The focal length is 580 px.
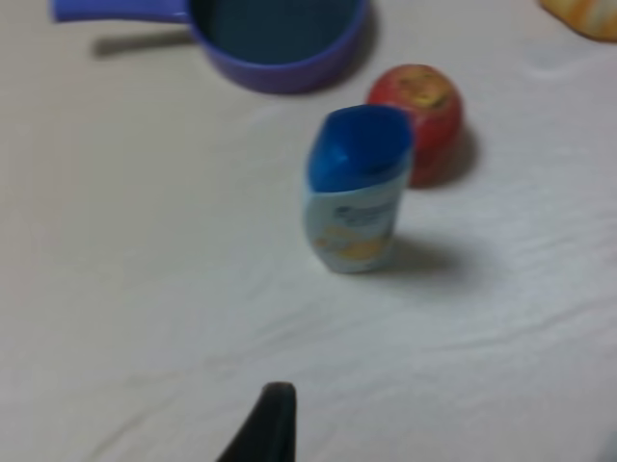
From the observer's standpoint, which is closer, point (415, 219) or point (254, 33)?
point (415, 219)

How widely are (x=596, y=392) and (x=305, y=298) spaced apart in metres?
0.195

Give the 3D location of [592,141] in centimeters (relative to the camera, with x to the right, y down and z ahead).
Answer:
(20.6, -6.9, 43.7)

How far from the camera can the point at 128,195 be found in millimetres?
433

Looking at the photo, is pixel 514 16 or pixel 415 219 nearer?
pixel 415 219

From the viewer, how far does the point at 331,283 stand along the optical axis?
402 mm

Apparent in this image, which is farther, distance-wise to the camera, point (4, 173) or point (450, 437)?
point (4, 173)

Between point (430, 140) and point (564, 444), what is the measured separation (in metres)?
0.207

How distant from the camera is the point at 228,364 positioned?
385mm

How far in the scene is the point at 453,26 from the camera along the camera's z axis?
47.5cm

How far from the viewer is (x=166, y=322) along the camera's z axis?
397mm

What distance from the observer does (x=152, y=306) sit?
40.2cm

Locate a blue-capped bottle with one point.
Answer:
(357, 188)

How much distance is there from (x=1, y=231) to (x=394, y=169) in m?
0.311

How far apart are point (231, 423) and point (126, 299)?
0.112 meters

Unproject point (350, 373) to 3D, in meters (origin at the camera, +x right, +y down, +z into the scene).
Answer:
(0.024, 0.090, 0.380)

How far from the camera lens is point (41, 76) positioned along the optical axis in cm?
47.2

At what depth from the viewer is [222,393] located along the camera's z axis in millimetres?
379
